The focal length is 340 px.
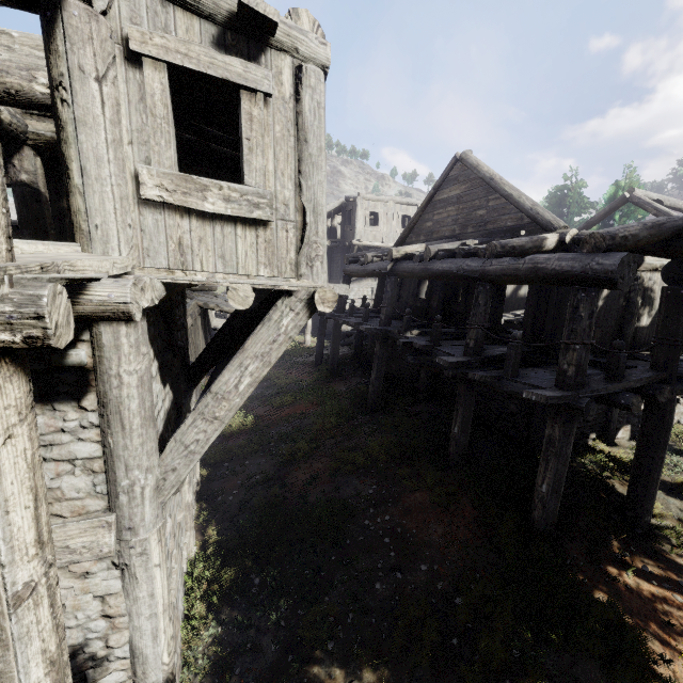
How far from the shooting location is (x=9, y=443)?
1.66 meters

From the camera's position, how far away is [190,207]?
363cm

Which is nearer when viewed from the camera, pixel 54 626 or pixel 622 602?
pixel 54 626

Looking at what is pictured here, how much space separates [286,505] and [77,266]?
686cm

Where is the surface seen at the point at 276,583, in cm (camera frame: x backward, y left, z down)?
(-633, 120, 448)

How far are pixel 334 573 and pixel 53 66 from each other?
7748 mm

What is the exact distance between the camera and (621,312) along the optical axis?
912cm

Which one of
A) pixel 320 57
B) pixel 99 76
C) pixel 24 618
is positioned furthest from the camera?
pixel 320 57

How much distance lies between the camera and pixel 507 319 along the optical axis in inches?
693

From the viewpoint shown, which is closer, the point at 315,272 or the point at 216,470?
the point at 315,272

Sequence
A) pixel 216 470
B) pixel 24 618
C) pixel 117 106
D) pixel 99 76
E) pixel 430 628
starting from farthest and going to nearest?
pixel 216 470 > pixel 430 628 > pixel 117 106 > pixel 99 76 > pixel 24 618

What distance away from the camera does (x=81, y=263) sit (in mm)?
2217

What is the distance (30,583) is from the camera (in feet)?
5.87

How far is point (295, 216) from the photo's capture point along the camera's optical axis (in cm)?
408

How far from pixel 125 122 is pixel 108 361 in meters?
2.39

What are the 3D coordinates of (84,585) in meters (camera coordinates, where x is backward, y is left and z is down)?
(-3.85, 2.89, 2.75)

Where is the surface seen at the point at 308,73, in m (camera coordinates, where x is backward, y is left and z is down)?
(-3.74, 0.36, -2.94)

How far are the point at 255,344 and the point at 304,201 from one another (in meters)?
1.80

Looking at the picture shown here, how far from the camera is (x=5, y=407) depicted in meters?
1.64

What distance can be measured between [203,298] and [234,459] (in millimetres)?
10072

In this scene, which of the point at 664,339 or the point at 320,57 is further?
the point at 664,339

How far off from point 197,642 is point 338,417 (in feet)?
23.5

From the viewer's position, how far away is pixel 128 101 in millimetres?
3352
